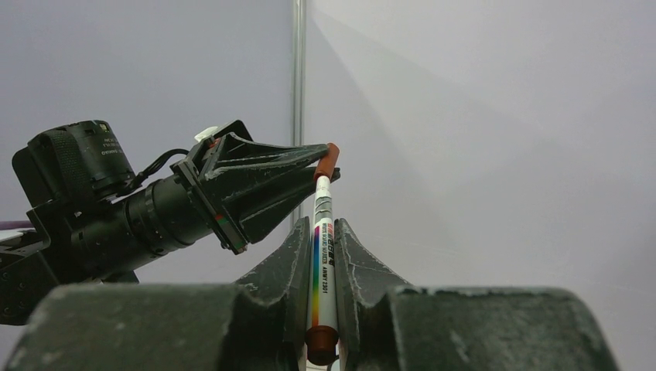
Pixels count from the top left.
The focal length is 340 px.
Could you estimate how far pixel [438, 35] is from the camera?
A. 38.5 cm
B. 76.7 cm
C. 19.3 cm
B.
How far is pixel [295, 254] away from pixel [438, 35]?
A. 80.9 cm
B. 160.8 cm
A.
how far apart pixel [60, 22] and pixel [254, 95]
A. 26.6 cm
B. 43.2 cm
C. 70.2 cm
B.
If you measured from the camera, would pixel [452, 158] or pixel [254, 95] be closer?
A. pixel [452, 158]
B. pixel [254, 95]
A.
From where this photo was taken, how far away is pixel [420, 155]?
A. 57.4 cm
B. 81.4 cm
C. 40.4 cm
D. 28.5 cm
B.
